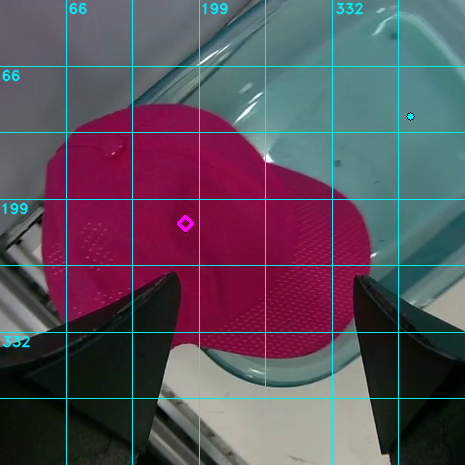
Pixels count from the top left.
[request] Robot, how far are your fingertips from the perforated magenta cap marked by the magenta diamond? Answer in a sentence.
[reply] The gap from the gripper tips to the perforated magenta cap marked by the magenta diamond is around 3.7 in.
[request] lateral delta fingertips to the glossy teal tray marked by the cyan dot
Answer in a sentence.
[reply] For the fingers to line up with the glossy teal tray marked by the cyan dot, the hand should shift 4.9 in to the right.
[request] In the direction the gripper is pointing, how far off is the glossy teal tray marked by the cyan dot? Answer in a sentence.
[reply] Along the gripper's pointing direction, the glossy teal tray marked by the cyan dot lies ahead of the fingertips by 9.3 in.
